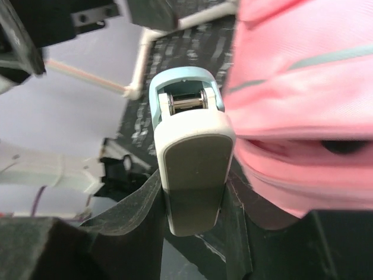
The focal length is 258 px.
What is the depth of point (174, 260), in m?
0.532
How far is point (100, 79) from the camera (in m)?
0.785
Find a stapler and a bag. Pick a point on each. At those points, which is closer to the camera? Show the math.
Stapler: at (191, 149), depth ≈ 9.2 cm
Bag: at (350, 84), depth ≈ 16.6 cm
Depths: 9.2 < 16.6
Closer: stapler
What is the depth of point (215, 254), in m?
0.463
